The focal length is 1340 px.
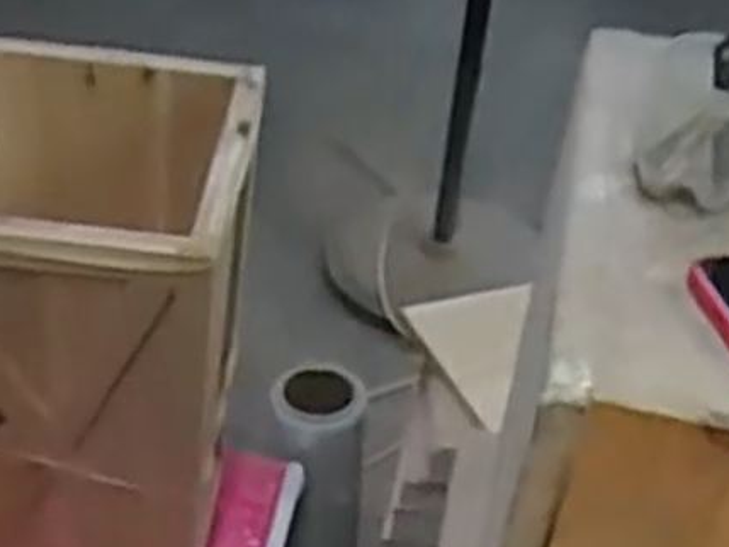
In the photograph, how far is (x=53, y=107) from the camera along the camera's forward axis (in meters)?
1.04

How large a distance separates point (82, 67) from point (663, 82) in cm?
51.7

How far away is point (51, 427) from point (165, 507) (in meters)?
0.11

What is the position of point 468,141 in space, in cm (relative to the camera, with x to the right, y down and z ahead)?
(16.3, -20.7, 213.4)

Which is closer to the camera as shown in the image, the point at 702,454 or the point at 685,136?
the point at 702,454

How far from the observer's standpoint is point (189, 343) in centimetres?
92.6

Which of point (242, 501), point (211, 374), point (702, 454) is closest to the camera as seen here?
point (702, 454)

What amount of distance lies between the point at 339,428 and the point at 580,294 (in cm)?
74.9

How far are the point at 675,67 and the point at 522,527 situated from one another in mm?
241

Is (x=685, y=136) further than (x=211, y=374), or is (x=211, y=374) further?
(x=211, y=374)

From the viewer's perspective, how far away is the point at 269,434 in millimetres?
1399

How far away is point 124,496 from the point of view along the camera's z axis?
3.365ft

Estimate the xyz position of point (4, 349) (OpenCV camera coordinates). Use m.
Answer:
(-0.253, 0.053, 0.938)

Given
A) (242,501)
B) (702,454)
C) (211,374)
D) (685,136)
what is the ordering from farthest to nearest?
1. (242,501)
2. (211,374)
3. (685,136)
4. (702,454)

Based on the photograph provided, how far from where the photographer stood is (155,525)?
104.8 cm

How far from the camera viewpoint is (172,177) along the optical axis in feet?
3.55

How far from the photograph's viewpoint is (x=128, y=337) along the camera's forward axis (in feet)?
3.03

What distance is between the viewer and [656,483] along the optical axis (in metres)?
0.55

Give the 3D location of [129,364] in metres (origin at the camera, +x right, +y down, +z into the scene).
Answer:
(-0.166, 0.064, 0.944)

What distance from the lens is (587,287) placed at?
61.3cm

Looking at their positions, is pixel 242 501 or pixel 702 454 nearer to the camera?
pixel 702 454

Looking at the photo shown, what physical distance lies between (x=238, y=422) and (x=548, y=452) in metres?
0.88

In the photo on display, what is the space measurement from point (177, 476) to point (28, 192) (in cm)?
26.0
